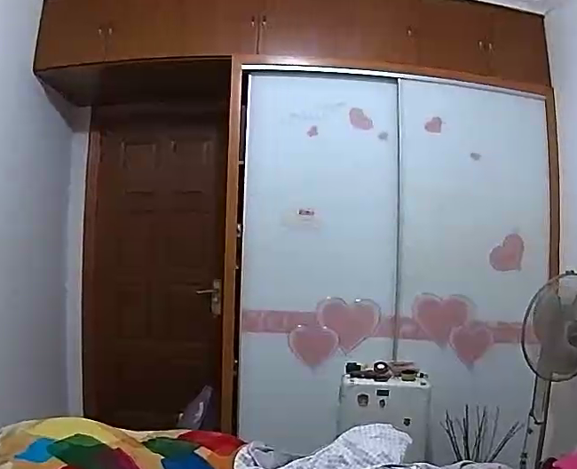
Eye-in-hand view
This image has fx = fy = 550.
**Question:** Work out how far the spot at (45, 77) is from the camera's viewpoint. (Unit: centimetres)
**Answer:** Depth: 258.1 centimetres.

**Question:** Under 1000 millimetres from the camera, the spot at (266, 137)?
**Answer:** no

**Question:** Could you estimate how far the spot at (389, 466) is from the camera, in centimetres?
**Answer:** That's 107.4 centimetres.

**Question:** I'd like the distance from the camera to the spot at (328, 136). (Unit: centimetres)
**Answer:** Roughly 249.0 centimetres from the viewpoint.

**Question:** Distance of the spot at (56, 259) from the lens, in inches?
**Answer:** It's roughly 112.3 inches from the lens.

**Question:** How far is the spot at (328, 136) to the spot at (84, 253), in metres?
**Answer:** They're about 1.537 metres apart.

